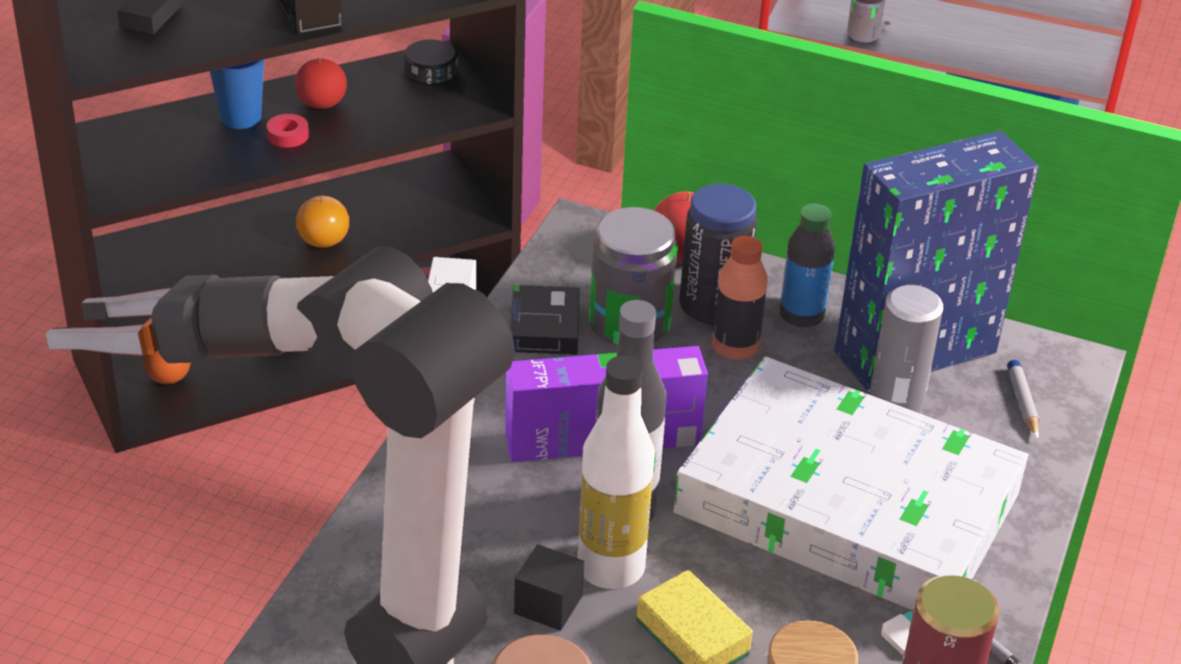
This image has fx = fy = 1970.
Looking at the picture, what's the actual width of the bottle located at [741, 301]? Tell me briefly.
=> The true width of the bottle located at [741, 301] is 5 cm.
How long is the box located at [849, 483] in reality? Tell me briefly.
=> Measured end to end, the box located at [849, 483] is approximately 27 cm.
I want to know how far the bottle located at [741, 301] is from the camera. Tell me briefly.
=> The bottle located at [741, 301] is at a depth of 192 cm.
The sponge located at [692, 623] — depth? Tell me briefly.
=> The sponge located at [692, 623] appears at a camera distance of 166 cm.
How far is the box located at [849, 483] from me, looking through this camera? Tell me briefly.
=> Looking through the camera, the box located at [849, 483] is about 176 cm away.
